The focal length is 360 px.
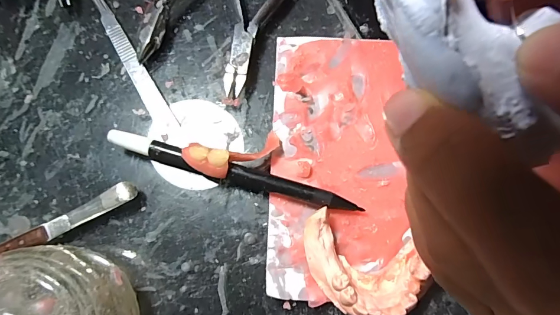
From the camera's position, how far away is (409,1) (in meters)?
0.066

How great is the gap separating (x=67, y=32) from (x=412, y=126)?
0.732 ft

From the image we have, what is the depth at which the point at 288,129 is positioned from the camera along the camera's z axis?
0.197m

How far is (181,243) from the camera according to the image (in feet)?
0.611

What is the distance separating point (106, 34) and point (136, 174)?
0.283 ft

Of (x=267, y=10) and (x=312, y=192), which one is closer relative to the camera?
(x=312, y=192)

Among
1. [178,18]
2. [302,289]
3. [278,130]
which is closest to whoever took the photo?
[302,289]

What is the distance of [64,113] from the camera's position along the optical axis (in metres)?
0.205

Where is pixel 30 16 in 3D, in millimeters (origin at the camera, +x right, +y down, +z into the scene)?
(-149, -84, 219)

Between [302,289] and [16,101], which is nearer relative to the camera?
[302,289]

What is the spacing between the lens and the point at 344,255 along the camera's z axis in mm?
179

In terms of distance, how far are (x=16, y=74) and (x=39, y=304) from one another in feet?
0.470

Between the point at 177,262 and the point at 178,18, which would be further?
the point at 178,18

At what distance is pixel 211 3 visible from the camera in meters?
0.221

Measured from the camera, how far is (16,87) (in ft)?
0.683

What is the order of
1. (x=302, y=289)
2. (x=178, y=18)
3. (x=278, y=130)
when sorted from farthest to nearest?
(x=178, y=18)
(x=278, y=130)
(x=302, y=289)

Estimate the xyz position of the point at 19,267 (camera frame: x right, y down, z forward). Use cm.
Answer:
(-10.3, 4.4, 14.1)

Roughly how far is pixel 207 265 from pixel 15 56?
0.167 m

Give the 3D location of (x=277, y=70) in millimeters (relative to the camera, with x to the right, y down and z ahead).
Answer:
(-1, -49, 205)

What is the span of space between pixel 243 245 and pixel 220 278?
2.0cm

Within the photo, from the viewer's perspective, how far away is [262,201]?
190 millimetres

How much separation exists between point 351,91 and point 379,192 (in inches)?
2.28

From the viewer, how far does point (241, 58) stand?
0.199m
